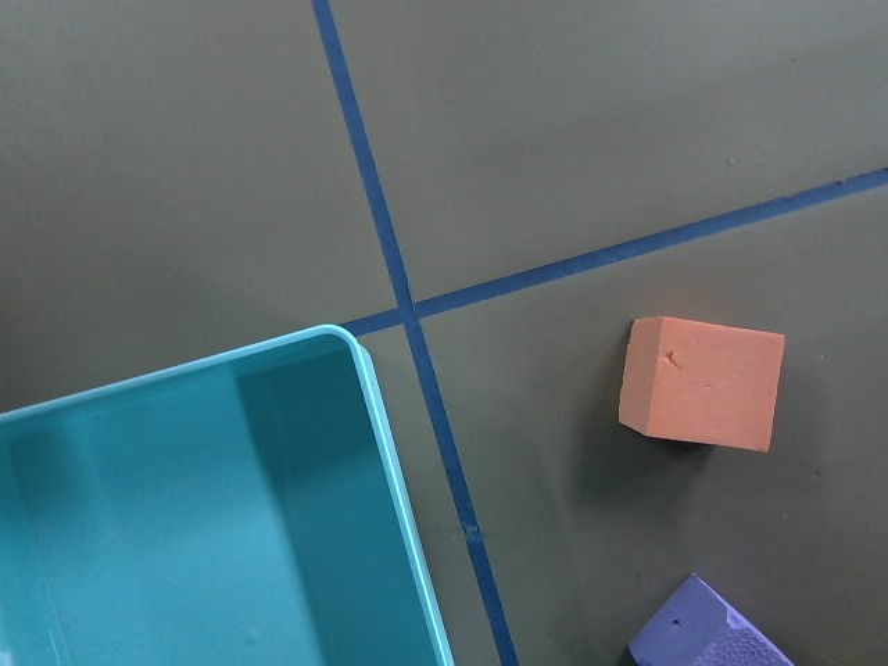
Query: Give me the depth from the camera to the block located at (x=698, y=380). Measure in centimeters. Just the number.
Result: 32.5
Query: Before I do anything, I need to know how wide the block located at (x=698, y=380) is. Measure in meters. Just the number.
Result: 0.078
